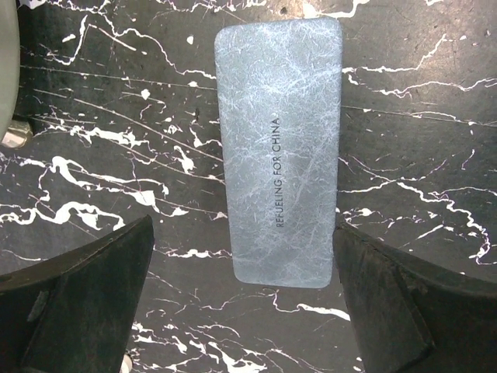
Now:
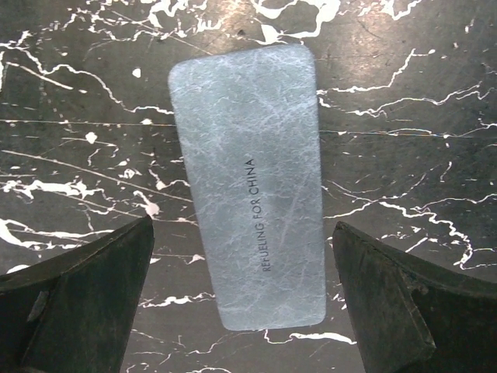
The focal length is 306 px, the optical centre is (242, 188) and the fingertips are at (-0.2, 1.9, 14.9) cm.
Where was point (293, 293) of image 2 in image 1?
[302, 252]
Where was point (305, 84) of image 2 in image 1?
[332, 53]
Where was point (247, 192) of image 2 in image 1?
[270, 149]
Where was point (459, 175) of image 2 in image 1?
[481, 164]
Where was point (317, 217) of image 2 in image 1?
[331, 180]
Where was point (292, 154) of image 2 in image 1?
[314, 117]
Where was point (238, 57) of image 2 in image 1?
[275, 25]
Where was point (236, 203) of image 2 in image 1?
[259, 158]
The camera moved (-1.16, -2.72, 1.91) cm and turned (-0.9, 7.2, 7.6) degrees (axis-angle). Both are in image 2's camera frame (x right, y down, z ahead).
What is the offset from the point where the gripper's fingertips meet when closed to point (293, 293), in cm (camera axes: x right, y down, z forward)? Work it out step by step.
In image 1: (302, 252)
Lens distortion: small
Corrected for the turn = (302, 252) rotated by (0.9, -7.2, -7.6) degrees = (270, 240)
Disparity in y = 240 - 293 = -53 px
Pixels from centre = 240 - 188 = 52 px
Depth = (focal length · move down - pixels from centre · move ahead) / disparity = (306 · (-2.72) - 52 · 1.91) / (-53) = (-832.32 - 99.32) / (-53) = -931.64 / (-53) = 17.6 cm
Right of the camera = (x - centre x) · depth / focal length = (293 - 242) · 17.6 / 306 = 2.9 cm
Down from the camera = (y - centre y) · depth / focal length = (293 - 188) · 17.6 / 306 = 6.0 cm
Offset = (right, down, depth) - fingertips = (2.9, 6.0, 17.6) - (-0.2, 1.9, 14.9) = (3.1, 4.1, 2.7) cm
Between the fingers? no
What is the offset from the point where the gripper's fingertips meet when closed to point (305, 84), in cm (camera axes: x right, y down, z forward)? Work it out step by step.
In image 1: (332, 53)
Lens distortion: small
Corrected for the turn = (332, 53) rotated by (0.9, -7.2, -7.6) degrees = (274, 43)
Disparity in y = 43 - 84 = -41 px
Pixels from centre = 43 - 188 = -145 px
Depth = (focal length · move down - pixels from centre · move ahead) / disparity = (306 · (-2.72) - (-145) · 1.91) / (-41) = (-832.32 - (-276.95)) / (-41) = -555.37 / (-41) = 13.5 cm
Right of the camera = (x - centre x) · depth / focal length = (305 - 242) · 13.5 / 306 = 2.8 cm
Down from the camera = (y - centre y) · depth / focal length = (84 - 188) · 13.5 / 306 = -4.6 cm
Offset = (right, down, depth) - fingertips = (2.8, -4.6, 13.5) - (-0.2, 1.9, 14.9) = (3.0, -6.5, -1.4) cm
Between the fingers? no
